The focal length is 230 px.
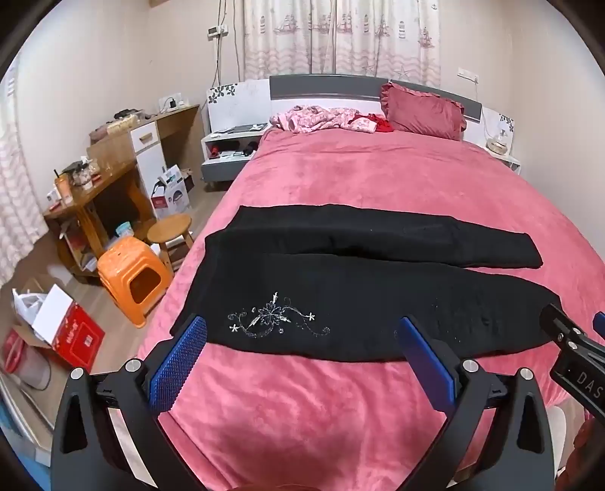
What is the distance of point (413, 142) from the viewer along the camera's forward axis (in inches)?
46.69

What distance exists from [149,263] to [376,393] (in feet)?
3.211

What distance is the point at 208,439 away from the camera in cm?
20.9

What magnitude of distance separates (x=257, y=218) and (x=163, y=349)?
51.7 centimetres

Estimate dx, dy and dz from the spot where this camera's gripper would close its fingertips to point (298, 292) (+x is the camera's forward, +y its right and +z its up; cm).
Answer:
(24.1, -0.8, -3.2)

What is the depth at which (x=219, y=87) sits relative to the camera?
147.7cm

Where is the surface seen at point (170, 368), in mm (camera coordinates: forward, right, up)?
(71, -51, -45)

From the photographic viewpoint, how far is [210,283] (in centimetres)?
39.9

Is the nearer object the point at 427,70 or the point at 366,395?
the point at 366,395

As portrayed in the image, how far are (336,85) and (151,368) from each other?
195.1 cm

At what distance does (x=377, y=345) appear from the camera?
304mm

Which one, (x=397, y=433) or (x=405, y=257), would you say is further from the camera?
(x=405, y=257)

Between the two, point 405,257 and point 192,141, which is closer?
point 405,257

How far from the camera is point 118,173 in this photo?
0.946 m

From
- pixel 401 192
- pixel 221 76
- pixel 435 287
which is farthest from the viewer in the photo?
pixel 221 76

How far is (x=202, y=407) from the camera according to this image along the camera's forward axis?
0.798 feet

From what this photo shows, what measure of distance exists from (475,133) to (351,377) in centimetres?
231.8

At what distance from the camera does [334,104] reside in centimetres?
155.3

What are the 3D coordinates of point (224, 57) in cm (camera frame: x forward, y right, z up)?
(138.9, -67.5, 165.1)

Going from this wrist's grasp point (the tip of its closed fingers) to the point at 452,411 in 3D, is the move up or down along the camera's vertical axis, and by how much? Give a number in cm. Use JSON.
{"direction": "down", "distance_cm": 1.8}

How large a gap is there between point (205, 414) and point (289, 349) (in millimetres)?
153

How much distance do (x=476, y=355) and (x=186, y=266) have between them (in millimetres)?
590

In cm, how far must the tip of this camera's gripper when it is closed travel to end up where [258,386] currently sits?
21.4

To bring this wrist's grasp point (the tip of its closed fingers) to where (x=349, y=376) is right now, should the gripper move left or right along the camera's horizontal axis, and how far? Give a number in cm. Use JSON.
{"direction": "right", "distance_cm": 6.4}

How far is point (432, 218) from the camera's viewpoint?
53.2 centimetres

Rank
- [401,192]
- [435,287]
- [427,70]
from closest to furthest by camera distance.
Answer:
[435,287]
[401,192]
[427,70]

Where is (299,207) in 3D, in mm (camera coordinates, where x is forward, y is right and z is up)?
(593, -9, 114)
